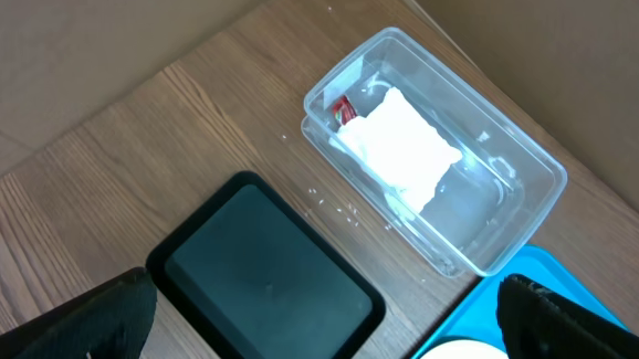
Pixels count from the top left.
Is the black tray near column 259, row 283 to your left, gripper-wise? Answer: Yes
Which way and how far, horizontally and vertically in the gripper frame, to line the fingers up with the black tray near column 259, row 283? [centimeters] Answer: The alignment correction needed for the black tray near column 259, row 283 in the end effector's frame is 9.4 cm left and 28.9 cm down.
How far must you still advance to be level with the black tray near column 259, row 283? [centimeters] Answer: The forward distance from the fingertips along the gripper's pointing direction to the black tray near column 259, row 283 is 29.1 cm.
